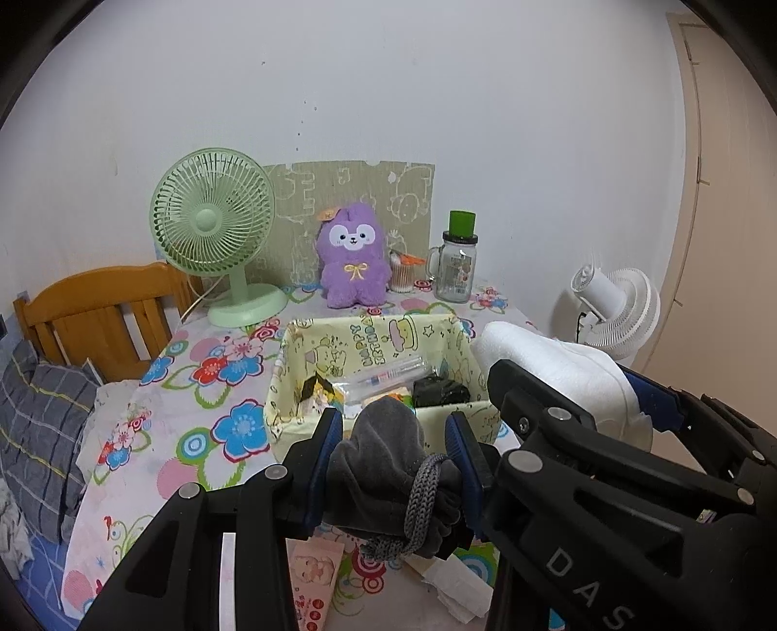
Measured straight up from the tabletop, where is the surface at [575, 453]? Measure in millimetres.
206
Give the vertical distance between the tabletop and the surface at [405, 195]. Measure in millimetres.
202
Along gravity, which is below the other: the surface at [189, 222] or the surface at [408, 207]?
surface at [408, 207]
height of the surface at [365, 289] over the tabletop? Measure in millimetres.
36
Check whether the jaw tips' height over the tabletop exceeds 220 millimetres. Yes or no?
no
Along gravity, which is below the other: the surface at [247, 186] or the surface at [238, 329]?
surface at [238, 329]
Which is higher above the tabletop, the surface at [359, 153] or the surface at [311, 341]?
surface at [359, 153]
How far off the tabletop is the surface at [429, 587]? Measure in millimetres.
0
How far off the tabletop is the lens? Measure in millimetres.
258
